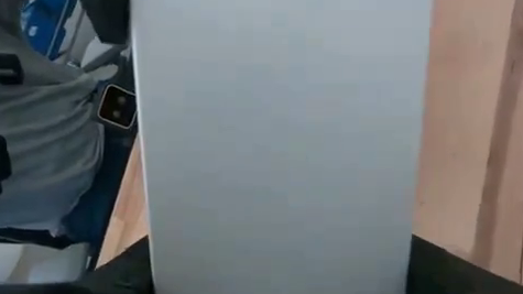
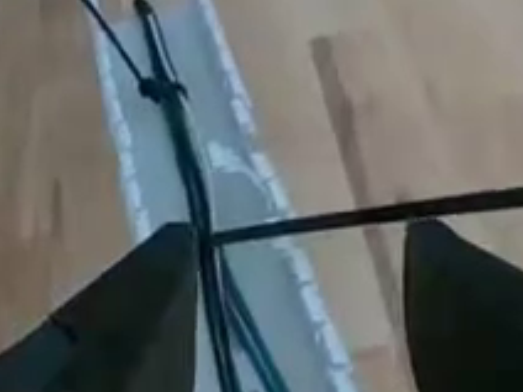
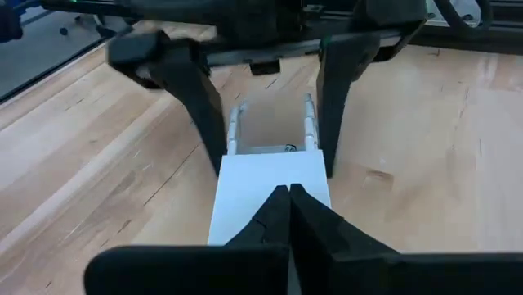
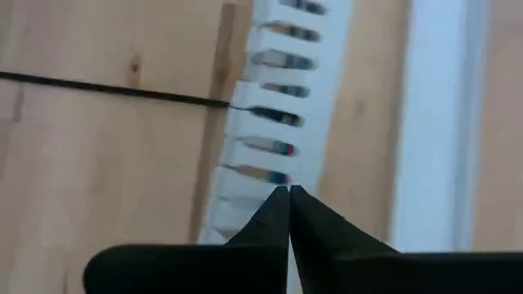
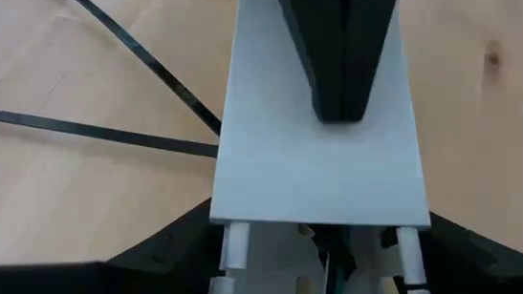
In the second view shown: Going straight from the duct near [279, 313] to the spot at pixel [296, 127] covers 9cm.
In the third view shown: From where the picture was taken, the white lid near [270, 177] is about 11cm away.
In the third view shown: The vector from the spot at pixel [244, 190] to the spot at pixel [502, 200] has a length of 13cm.
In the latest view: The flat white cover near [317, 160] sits 8cm from the camera.
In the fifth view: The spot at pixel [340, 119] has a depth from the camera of 9cm.
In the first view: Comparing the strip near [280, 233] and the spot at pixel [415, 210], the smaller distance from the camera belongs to the strip near [280, 233].
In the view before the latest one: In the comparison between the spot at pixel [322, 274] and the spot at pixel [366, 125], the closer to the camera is the spot at pixel [322, 274].
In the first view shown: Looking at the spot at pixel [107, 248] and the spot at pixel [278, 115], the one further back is the spot at pixel [107, 248].
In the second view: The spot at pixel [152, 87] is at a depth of 37cm.
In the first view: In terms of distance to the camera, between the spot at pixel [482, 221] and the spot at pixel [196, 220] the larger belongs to the spot at pixel [482, 221].
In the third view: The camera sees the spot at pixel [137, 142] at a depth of 19cm.
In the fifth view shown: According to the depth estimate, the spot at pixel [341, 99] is 9cm from the camera.
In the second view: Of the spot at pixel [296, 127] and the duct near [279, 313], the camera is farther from the spot at pixel [296, 127].
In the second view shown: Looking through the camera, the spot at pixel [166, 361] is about 8cm away.
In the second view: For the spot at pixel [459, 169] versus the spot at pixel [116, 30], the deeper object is the spot at pixel [116, 30].
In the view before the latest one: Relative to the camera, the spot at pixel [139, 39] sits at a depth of 17cm.
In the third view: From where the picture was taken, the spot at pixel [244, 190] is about 11cm away.
